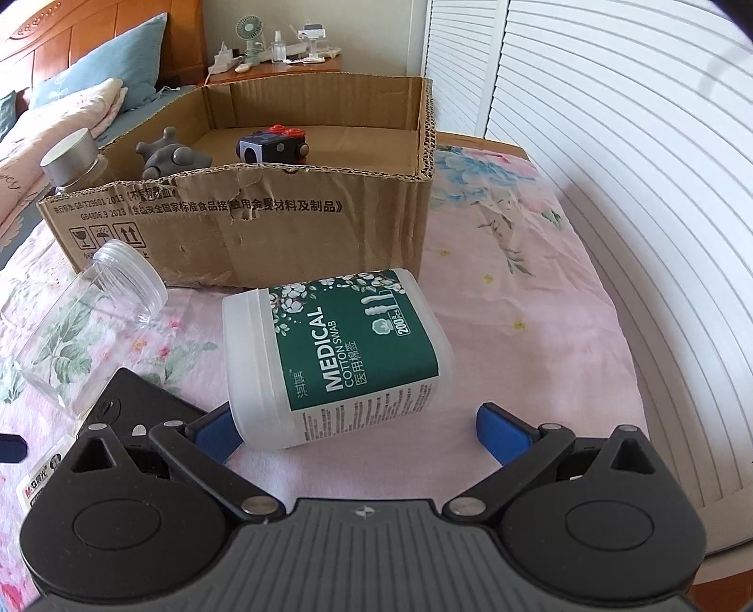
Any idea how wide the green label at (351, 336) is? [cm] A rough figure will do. Approx. 5 centimeters
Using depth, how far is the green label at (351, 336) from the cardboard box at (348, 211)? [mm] Approx. 54 millimeters
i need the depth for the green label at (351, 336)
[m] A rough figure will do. Approx. 0.13 meters
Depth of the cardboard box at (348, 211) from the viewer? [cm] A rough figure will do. Approx. 14 centimeters
